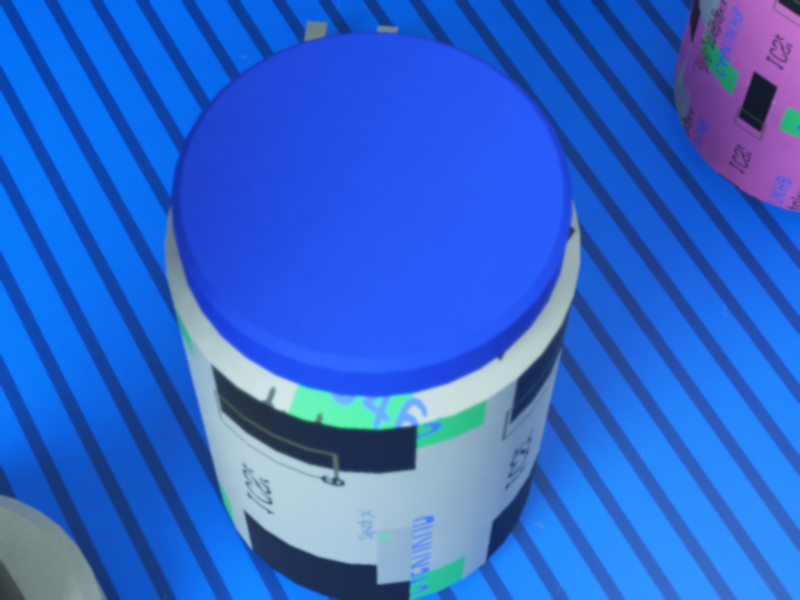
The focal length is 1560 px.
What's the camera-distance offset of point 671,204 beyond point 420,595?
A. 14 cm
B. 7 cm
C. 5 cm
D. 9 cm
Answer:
B.
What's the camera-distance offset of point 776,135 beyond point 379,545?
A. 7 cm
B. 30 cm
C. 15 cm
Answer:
A.
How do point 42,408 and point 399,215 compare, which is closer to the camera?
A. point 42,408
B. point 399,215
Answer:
B.
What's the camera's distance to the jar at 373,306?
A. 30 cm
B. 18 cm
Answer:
A.
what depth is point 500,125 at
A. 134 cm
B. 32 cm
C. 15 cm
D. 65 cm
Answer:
B.
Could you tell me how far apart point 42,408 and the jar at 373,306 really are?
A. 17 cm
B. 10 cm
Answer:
A.
